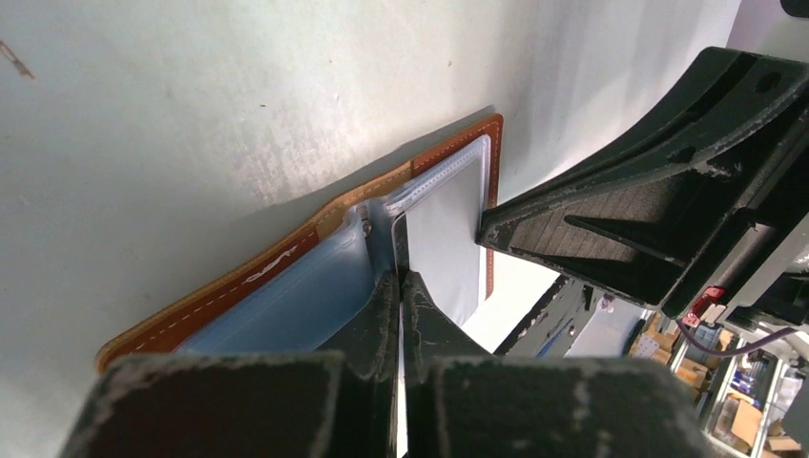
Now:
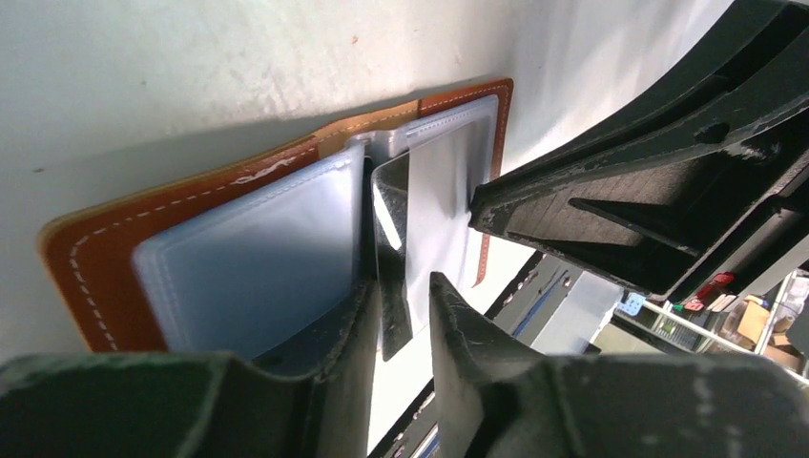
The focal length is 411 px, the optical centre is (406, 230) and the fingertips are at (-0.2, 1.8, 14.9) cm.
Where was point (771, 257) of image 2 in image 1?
[752, 268]
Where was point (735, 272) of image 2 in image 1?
[724, 286]
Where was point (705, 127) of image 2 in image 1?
[676, 150]
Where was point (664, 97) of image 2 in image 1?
[646, 132]
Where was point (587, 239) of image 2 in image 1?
[584, 255]
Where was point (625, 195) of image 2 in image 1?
[614, 212]
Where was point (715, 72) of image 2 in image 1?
[687, 109]
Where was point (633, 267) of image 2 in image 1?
[629, 281]
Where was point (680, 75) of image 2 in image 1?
[660, 113]
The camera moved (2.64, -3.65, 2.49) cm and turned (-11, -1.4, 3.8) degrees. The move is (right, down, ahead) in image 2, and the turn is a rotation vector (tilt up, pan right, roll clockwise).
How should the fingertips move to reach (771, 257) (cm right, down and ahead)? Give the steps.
In image 1: (752, 268)
Lens distortion: small
Corrected for the turn = (752, 268) rotated by (11, 1.4, -3.8) degrees = (771, 165)
Parallax in y = 165 − 257 = -92 px
Pixels from centre = 165 − 230 = -65 px
Depth = (focal length × move down − pixels from centre × move ahead) / parallax = (411 × (-3.65) − (-65) × 2.49) / (-92) = (-1500.15 − (-161.85)) / (-92) = -1338.3 / (-92) = 14.5 cm
Right of the camera = (x − centre x) × depth / focal length = (771 − 406) × 14.5 / 411 = 12.9 cm
Down from the camera = (y − centre y) × depth / focal length = (257 − 230) × 14.5 / 411 = 1.0 cm
From the fingertips = (right, down, depth) − fingertips = (12.9, 1.0, 14.5) − (-0.2, 1.8, 14.9) = (13.1, -0.8, -0.4) cm
Would closing now pinch that exact spot? no
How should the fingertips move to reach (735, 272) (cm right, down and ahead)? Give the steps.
In image 1: (724, 286)
Lens distortion: small
Corrected for the turn = (724, 286) rotated by (11, 1.4, -3.8) degrees = (740, 185)
Parallax in y = 185 − 272 = -87 px
Pixels from centre = 185 − 230 = -45 px
Depth = (focal length × move down − pixels from centre × move ahead) / parallax = (411 × (-3.65) − (-45) × 2.49) / (-87) = (-1500.15 − (-112.05)) / (-87) = -1388.1 / (-87) = 16.0 cm
Right of the camera ≈ 13.0 cm
Down from the camera ≈ 1.6 cm
From the fingertips = (right, down, depth) − fingertips = (13.0, 1.6, 16.0) − (-0.2, 1.8, 14.9) = (13.2, -0.2, 1.1) cm
Would closing now pinch that exact spot? no
